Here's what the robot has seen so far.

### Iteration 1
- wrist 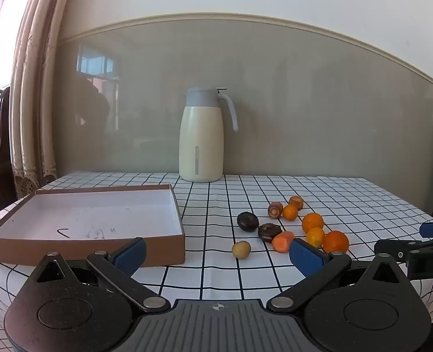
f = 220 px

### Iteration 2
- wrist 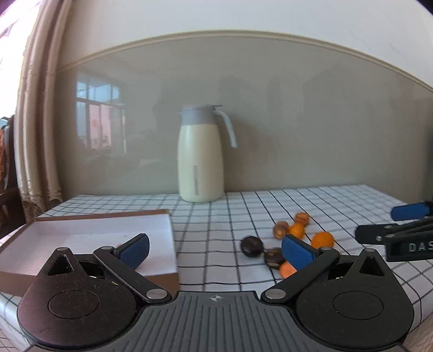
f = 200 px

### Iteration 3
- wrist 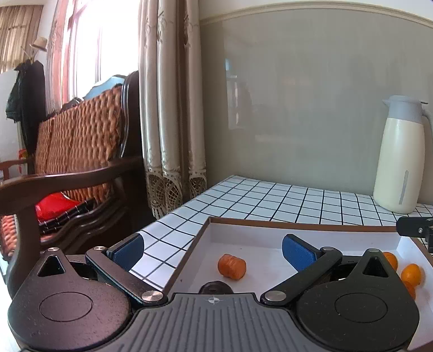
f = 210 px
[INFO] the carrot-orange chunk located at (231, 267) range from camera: 0.230 m
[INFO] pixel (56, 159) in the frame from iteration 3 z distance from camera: 1.035 m
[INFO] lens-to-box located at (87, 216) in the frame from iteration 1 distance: 0.372 m
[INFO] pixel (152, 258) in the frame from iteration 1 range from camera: 0.256 m
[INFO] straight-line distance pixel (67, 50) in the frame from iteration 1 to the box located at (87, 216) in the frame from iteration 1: 0.719 m
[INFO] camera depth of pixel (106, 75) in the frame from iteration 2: 0.580 m
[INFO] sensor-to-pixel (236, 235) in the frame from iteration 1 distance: 0.351 m
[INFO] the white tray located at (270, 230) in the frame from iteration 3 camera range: 0.284 m
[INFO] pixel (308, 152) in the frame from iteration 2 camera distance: 0.643 m
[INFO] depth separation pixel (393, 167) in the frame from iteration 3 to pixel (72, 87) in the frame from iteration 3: 1.030 m
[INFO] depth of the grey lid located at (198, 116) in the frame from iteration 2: 0.518 m
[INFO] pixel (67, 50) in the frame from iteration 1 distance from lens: 0.609 m
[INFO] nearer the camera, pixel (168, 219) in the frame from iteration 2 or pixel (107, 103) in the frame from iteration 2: pixel (168, 219) in the frame from iteration 2
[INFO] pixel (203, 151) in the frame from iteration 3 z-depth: 0.657 m
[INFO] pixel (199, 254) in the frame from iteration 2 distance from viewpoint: 0.317 m
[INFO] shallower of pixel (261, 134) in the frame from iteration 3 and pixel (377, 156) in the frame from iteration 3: pixel (377, 156) in the frame from iteration 3
